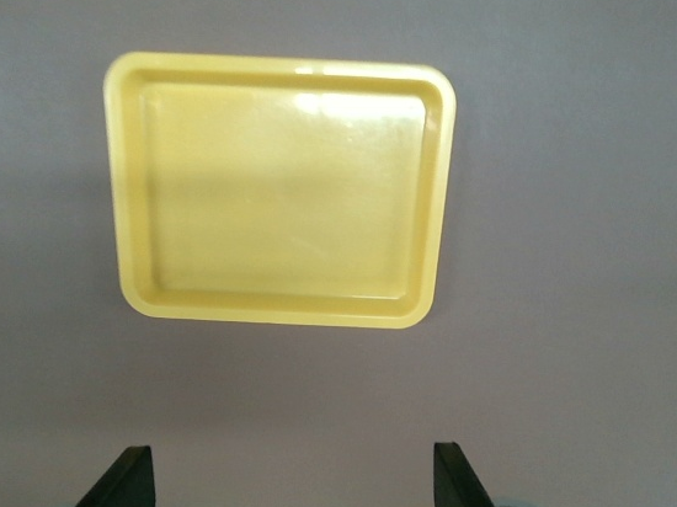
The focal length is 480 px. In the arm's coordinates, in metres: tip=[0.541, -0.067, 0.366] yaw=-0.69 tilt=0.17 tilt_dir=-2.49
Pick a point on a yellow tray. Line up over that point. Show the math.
Yellow tray: at (280, 183)
Going straight down, the gripper lands at: (324, 239)
Offset right in the image ≈ -0.045 m
Offset up in the image ≈ 0.060 m
Image right, in the arm's axes = (cos(yaw), sin(yaw)) = (cos(-0.69), sin(-0.69)) = (0.771, -0.637)
Image up, in the arm's axes = (-sin(yaw), cos(yaw)) = (0.637, 0.771)
Move = offset right * image right + offset up * image up = -0.045 * (0.771, -0.637) + 0.060 * (0.637, 0.771) = (0.004, 0.075) m
Goal = tip + move = (0.541, -0.067) + (0.004, 0.075) = (0.545, 0.008) m
Distance to move = sqrt(0.004^2 + 0.075^2) = 0.075 m
Lined up to begin with (within 0.02 m)? 0.075 >= 0.02, so no
